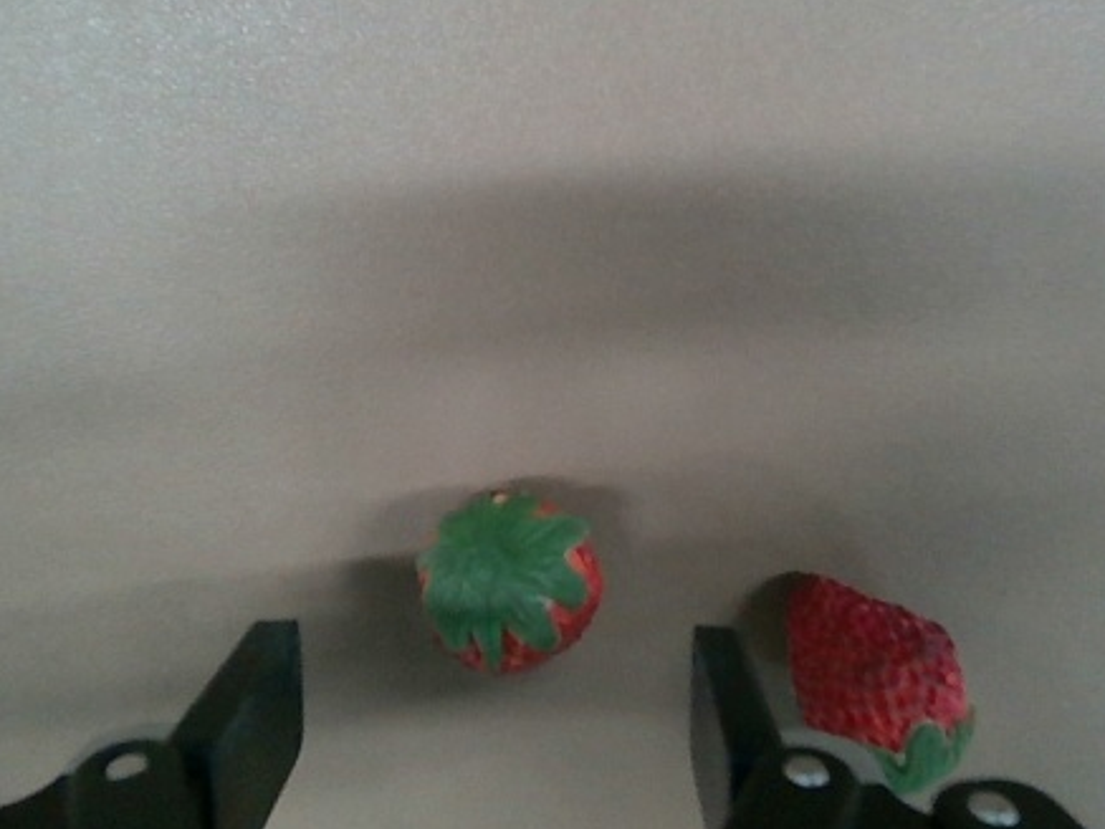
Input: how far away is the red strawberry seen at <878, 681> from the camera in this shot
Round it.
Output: 0.17 m
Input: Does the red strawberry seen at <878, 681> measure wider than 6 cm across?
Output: no
